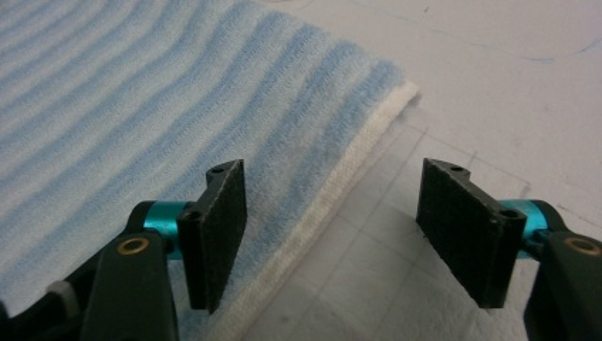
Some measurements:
> nearer the camera? the point at (331,300) or the towel located at (144,93)
Return JSON.
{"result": "point at (331,300)"}
> Which is nearest the camera out of the point at (60,266) and the point at (249,98)? Return JSON.
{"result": "point at (60,266)"}
> Does the camera see the point at (374,95) from a shorter distance than the point at (462,51)? Return JSON.
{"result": true}
